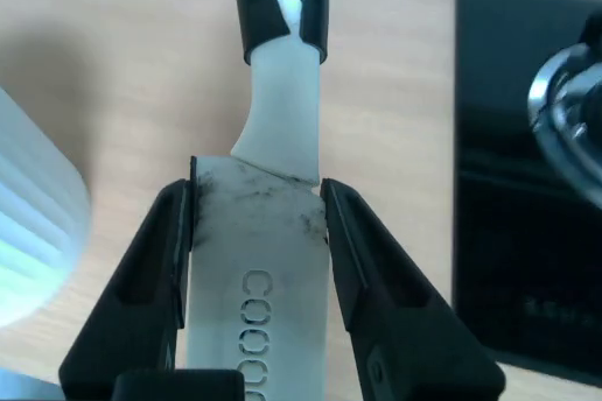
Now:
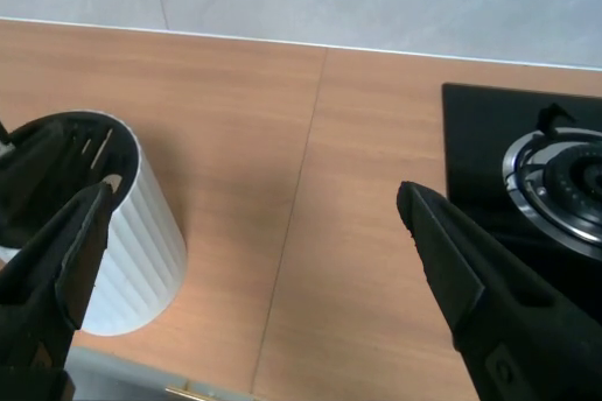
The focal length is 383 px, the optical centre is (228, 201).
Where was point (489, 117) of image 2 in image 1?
[513, 26]
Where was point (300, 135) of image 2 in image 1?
hidden
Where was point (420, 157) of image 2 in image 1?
[419, 80]
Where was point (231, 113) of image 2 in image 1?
[166, 11]
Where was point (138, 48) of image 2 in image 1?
out of view
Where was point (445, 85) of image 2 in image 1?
out of view
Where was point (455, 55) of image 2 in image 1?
out of view
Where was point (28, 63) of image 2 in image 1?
out of view
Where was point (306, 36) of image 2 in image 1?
out of view
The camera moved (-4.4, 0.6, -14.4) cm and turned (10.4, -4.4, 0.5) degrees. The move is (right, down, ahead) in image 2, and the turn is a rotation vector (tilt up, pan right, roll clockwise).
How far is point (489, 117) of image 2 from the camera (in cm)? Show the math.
In image 1: (513, 26)
Lens distortion: small
With the camera's turn undone = (513, 26) rotated by (-10.4, 4.4, -0.5) degrees = (539, 94)
Shift in x = 539 - 489 = 50 px
Pixels from centre = 539 - 228 = 311 px
Depth = (focal length * move right - pixels from centre * move ahead) / shift = (383 * (-4.4) - 311 * (-14.4)) / 50 = (-1685.2 - (-4478.4)) / 50 = 2793.2 / 50 = 55.9 cm
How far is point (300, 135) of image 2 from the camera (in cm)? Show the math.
In image 1: hidden, so can't triangulate
Depth by eye: about 58.4 cm
